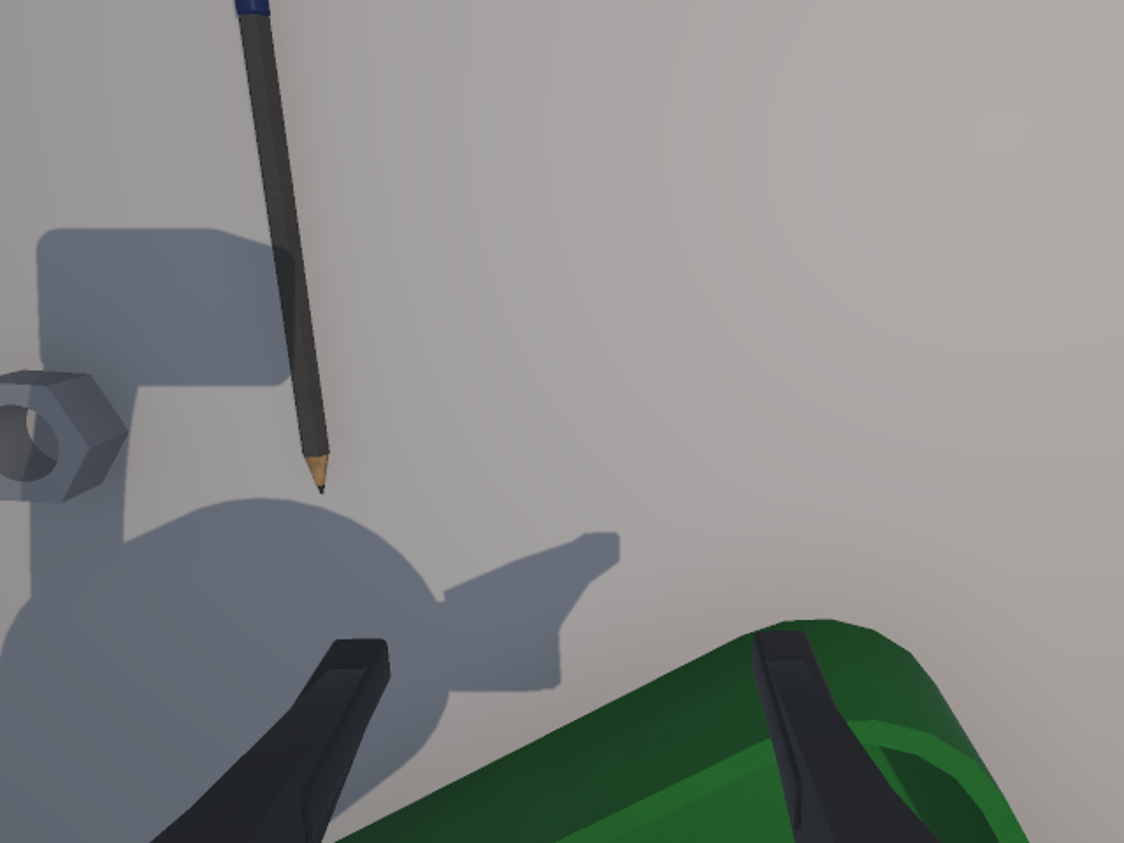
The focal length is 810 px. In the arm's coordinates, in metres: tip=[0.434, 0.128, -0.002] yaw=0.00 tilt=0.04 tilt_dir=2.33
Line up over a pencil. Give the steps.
Pencil: pixel (285, 230)
Going straight down, the gripper lands at: (603, 477)
Offset right in the image ≈ -0.080 m
Offset up in the image ≈ 0.069 m
Image right, in the arm's axes = (cos(yaw), sin(yaw)) = (cos(0.00), sin(0.00)) = (1.000, 0.000)
Image up, in the arm's axes = (-sin(yaw), cos(yaw)) = (0.000, 1.000)
Move = offset right × image right + offset up × image up = -0.080 × (1.000, 0.000) + 0.069 × (0.000, 1.000) = (-0.080, 0.069) m
Goal = tip + move = (0.434, 0.128) + (-0.080, 0.069) = (0.354, 0.197) m
Length of the move = √((-0.080)² + 0.069²) = 0.106 m
Lined up before moving (within 0.02 m)? 0.106 ≥ 0.02, so no
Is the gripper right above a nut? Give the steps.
Nut: pixel (13, 448)
Going straight down, the gripper lands at: (603, 477)
Offset right in the image ≈ -0.162 m
Offset up in the image ≈ 0.012 m
Image right, in the arm's axes = (cos(yaw), sin(yaw)) = (cos(0.00), sin(0.00)) = (1.000, 0.000)
Image up, in the arm's axes = (-sin(yaw), cos(yaw)) = (0.000, 1.000)
Move = offset right × image right + offset up × image up = -0.162 × (1.000, 0.000) + 0.012 × (0.000, 1.000) = (-0.162, 0.012) m
Goal = tip + move = (0.434, 0.128) + (-0.162, 0.012) = (0.272, 0.140) m
Length of the move = √((-0.162)² + 0.012²) = 0.162 m
Lined up (within 0.02 m)? 0.162 ≥ 0.02, so no
